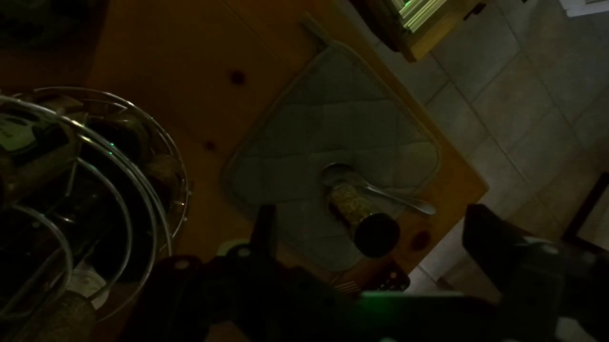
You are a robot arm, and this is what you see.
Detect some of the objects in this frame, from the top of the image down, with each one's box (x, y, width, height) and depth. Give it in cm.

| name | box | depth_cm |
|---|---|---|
| gray quilted pot holder | [222, 29, 218, 243] | 38.0 |
| wire spice rack | [0, 86, 191, 239] | 21.2 |
| metal spoon | [321, 163, 115, 52] | 39.3 |
| spice jar | [328, 182, 72, 76] | 33.5 |

